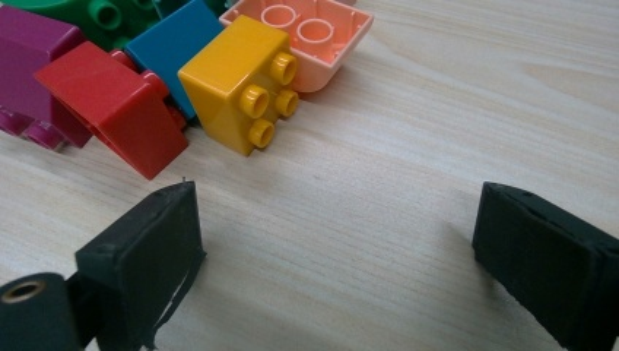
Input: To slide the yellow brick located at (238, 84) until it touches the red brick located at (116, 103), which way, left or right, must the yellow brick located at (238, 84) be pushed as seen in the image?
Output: Left
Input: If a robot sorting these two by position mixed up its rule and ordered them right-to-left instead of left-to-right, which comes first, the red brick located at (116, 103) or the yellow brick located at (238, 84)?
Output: The yellow brick
